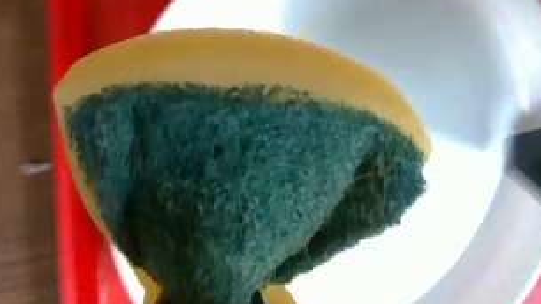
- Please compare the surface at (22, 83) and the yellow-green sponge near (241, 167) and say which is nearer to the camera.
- the yellow-green sponge near (241, 167)
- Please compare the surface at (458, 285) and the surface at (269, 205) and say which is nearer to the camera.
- the surface at (269, 205)
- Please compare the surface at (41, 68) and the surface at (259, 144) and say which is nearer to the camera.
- the surface at (259, 144)
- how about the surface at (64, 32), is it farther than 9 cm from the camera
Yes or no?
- yes
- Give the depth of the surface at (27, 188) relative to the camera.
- 19.8 cm
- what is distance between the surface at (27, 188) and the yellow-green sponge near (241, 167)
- 14.6 cm
